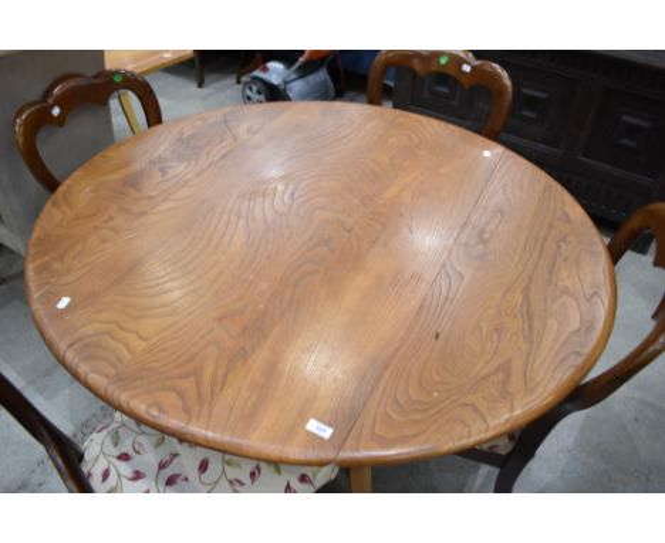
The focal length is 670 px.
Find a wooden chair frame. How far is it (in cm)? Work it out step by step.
Position in the image: (70, 101)
Edge pixels: (16, 141), (141, 77)
Apparent size = √((141 − 16)² + (141 − 77)²) = 140 px
True size ≈ 33.4 cm
Distance from the camera = focal length × true size / apparent size = 670 × 33.4 / 140 = 159.8 cm
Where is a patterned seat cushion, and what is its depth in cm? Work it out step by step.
Position in the image: (184, 464)
Edge pixels: (84, 452), (328, 481)
Apparent size = √((328 − 84)² + (481 − 452)²) = 246 px
True size ≈ 46.8 cm
Distance from the camera = focal length × true size / apparent size = 670 × 46.8 / 246 = 127.5 cm
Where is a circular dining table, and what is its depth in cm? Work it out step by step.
Position in the image: (320, 286)
Edge pixels: (26, 265), (614, 303)
Apparent size = √((614 − 26)² + (303 − 265)²) = 589 px
True size ≈ 108.0 cm
Distance from the camera = focal length × true size / apparent size = 670 × 108.0 / 589 = 122.9 cm
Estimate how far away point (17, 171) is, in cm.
183.7
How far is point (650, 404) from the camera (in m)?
1.879
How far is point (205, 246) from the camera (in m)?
1.301
